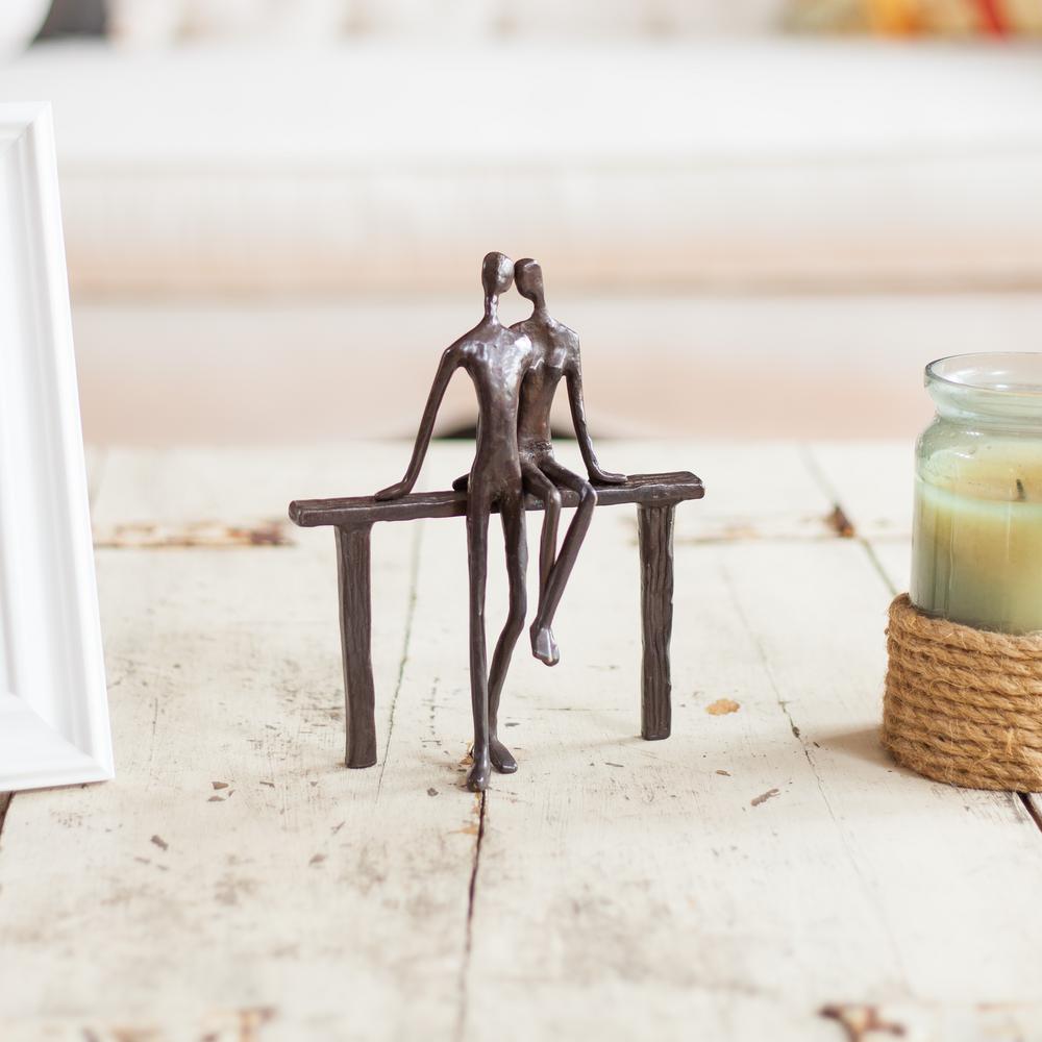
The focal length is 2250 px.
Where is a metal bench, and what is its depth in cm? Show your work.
Location: (455, 505)
Edge pixels: (340, 596), (671, 571)
Size in pixels = sqrt((671 - 340)^2 + (596 - 571)^2) = 332 px
Actual size ≈ 13.2 cm
Depth = focal length * actual size / size in pixels = 2250 * 13.2 / 332 = 89.5 cm
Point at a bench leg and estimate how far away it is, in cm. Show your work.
Location: (357, 643)
Edge pixels: (351, 528), (362, 766)
Size in pixels = sqrt((362 - 351)^2 + (766 - 528)^2) = 238 px
Actual size ≈ 9.4 cm
Depth = focal length * actual size / size in pixels = 2250 * 9.4 / 238 = 88.9 cm
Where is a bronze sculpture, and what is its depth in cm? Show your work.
Location: (506, 491)
Edge pixels: (469, 787), (540, 270)
Size in pixels = sqrt((540 - 469)^2 + (787 - 270)^2) = 522 px
Actual size ≈ 20.3 cm
Depth = focal length * actual size / size in pixels = 2250 * 20.3 / 522 = 87.5 cm
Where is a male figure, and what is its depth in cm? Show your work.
Location: (489, 491)
Edge pixels: (485, 787), (489, 253)
Size in pixels = sqrt((489 - 485)^2 + (787 - 253)^2) = 534 px
Actual size ≈ 20.6 cm
Depth = focal length * actual size / size in pixels = 2250 * 20.6 / 534 = 86.8 cm
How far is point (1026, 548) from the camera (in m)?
0.876
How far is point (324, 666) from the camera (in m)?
1.013
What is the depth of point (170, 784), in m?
0.903
